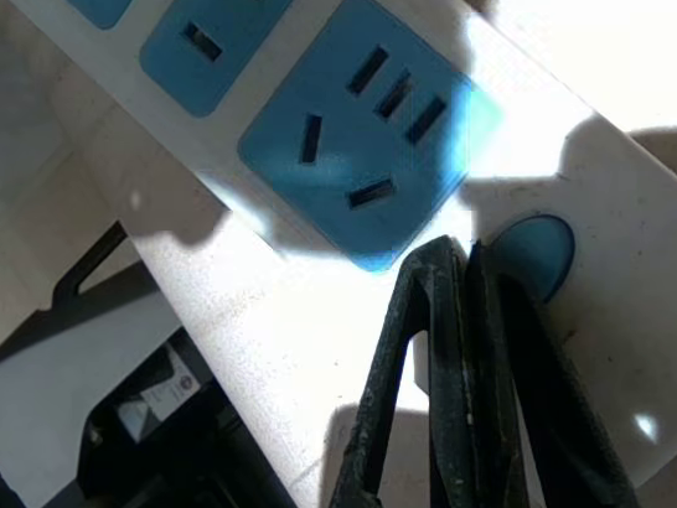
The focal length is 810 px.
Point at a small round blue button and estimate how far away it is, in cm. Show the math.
Position in the image: (535, 250)
Edges: (512, 225), (566, 277)
Size in pixels = sqrt((566 - 512)^2 + (277 - 225)^2) = 75 px
Actual size ≈ 1.2 cm
Depth = focal length * actual size / size in pixels = 810 * 1.2 / 75 = 13.0 cm
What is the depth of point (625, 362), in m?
0.12
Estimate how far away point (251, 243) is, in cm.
18.9
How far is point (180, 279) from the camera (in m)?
0.20
